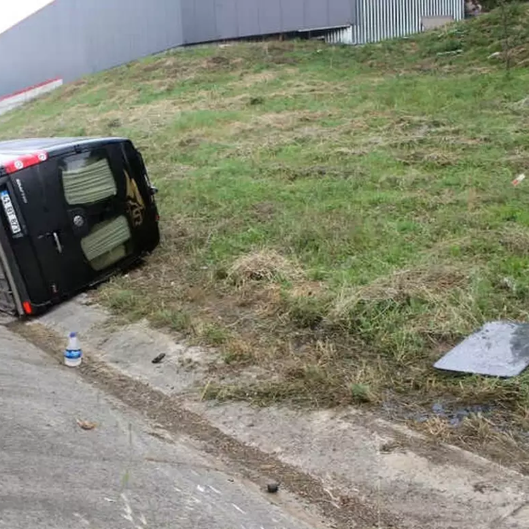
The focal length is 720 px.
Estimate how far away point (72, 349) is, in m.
6.598
